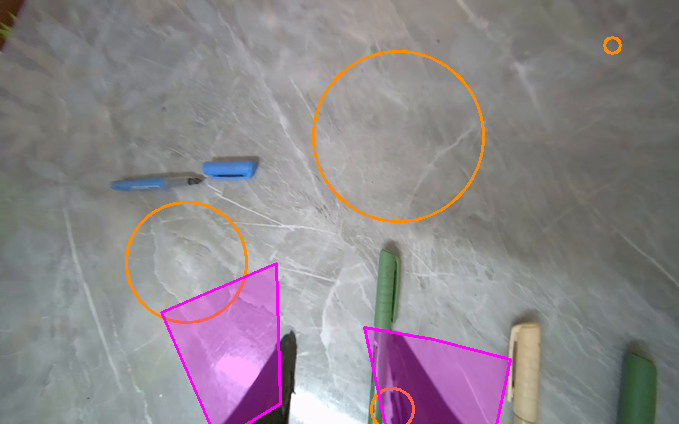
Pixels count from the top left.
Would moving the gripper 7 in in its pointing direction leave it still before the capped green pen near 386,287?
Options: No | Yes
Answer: No
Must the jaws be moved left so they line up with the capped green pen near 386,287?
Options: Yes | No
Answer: No
